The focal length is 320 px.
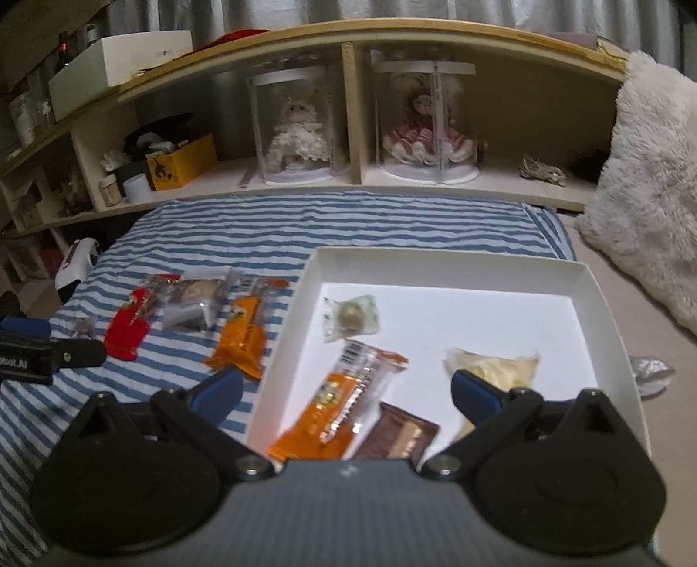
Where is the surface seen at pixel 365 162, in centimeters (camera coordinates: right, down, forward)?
(2.9, -24.3, 55.7)

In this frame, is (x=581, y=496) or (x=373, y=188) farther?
(x=373, y=188)

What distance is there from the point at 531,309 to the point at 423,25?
16.60 inches

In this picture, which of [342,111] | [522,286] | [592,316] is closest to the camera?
[592,316]

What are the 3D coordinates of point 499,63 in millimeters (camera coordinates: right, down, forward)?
(342, -530, 538)

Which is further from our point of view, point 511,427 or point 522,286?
point 522,286

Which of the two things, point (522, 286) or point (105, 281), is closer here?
point (522, 286)

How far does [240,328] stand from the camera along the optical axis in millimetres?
311

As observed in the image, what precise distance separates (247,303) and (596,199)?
0.545m

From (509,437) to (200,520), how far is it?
2.64 inches

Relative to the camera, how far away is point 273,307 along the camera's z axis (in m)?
0.364

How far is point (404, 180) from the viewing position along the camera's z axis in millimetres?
548

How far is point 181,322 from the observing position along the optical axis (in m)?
0.332

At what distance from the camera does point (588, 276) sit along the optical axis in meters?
0.295

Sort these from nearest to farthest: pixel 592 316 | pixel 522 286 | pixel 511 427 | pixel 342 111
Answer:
pixel 511 427 < pixel 592 316 < pixel 522 286 < pixel 342 111

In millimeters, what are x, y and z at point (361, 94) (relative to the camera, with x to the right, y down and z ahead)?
(20, -335, 465)

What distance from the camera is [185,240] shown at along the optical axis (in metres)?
0.470

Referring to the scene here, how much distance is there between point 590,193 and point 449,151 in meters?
0.327

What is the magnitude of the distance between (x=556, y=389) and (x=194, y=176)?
837mm

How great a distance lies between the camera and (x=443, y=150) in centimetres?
50.0

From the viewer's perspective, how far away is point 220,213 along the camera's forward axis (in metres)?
0.521

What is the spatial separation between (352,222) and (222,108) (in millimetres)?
618

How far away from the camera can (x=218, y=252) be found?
0.442 meters
